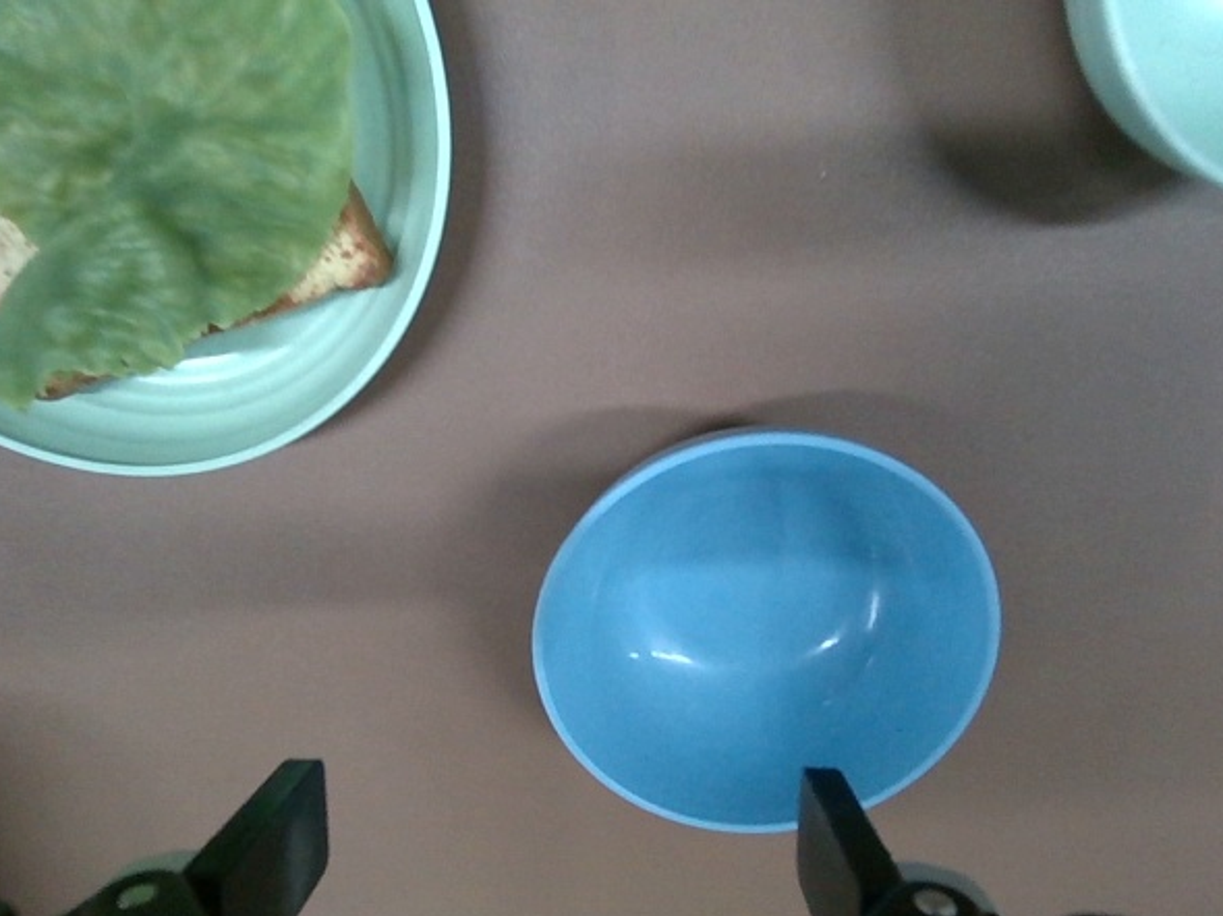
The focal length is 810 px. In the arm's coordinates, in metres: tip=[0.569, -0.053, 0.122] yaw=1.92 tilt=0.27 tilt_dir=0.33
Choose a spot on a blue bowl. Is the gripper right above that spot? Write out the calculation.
Blue bowl: pixel (770, 606)
Where the gripper would land: (581, 598)
Error right in the picture ≈ 0.065 m
Error up in the picture ≈ -0.017 m
Picture right, in the arm's axes = (cos(yaw), sin(yaw)) = (cos(1.92), sin(1.92)) = (-0.342, 0.940)
Picture up, in the arm's axes = (-sin(yaw), cos(yaw)) = (-0.940, -0.342)
Move = error right × picture right + error up × picture up = 0.065 × (-0.342, 0.940) + (-0.017) × (-0.940, -0.342) = (-0.006, 0.067) m
Goal = tip + move = (0.569, -0.053) + (-0.006, 0.067) = (0.563, 0.014) m
Length of the move = √((-0.006)² + 0.067²) = 0.067 m
Lined up (within 0.02 m)? 0.067 ≥ 0.02, so no
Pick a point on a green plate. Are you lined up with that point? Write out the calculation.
Green plate: pixel (260, 384)
Where the gripper would land: (581, 598)
Error right in the picture ≈ -0.102 m
Error up in the picture ≈ 0.066 m
Picture right, in the arm's axes = (cos(yaw), sin(yaw)) = (cos(1.92), sin(1.92)) = (-0.342, 0.940)
Picture up, in the arm's axes = (-sin(yaw), cos(yaw)) = (-0.940, -0.342)
Move = error right × picture right + error up × picture up = -0.102 × (-0.342, 0.940) + 0.066 × (-0.940, -0.342) = (-0.027, -0.118) m
Goal = tip + move = (0.569, -0.053) + (-0.027, -0.118) = (0.542, -0.171) m
Length of the move = √((-0.027)² + (-0.118)²) = 0.121 m
Lined up (within 0.02 m)? 0.121 ≥ 0.02, so no
